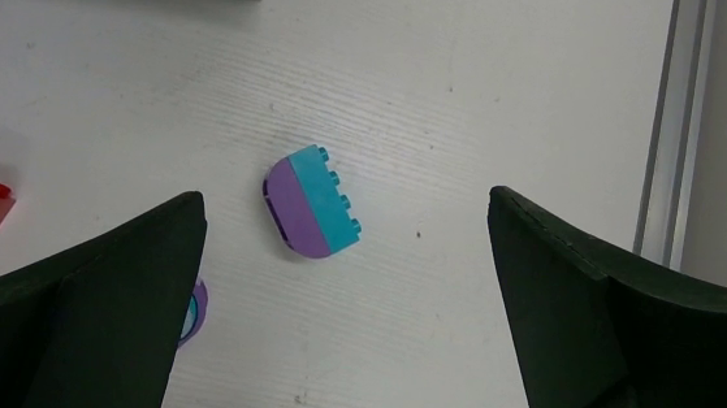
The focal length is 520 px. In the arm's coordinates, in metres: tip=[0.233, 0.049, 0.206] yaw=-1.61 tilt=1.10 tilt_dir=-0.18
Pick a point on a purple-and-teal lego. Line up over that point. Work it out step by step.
Purple-and-teal lego: pixel (311, 213)
Where the gripper would land: (284, 220)
Error right in the picture: about 0.015 m
Error up in the picture: about 0.004 m
Picture right, in the arm's axes = (cos(yaw), sin(yaw)) = (cos(-1.61), sin(-1.61)) = (-0.039, -0.999)
Picture up, in the arm's axes = (-sin(yaw), cos(yaw)) = (0.999, -0.039)
Move = error right * picture right + error up * picture up = 0.015 * (-0.039, -0.999) + 0.004 * (0.999, -0.039) = (0.003, -0.015) m
New position = tip + move = (0.233, 0.049) + (0.003, -0.015) = (0.236, 0.034) m
Distance to move = sqrt(0.003^2 + (-0.015)^2) = 0.015 m
Already lined up (within 0.02 m)? 0.015 < 0.02, so yes
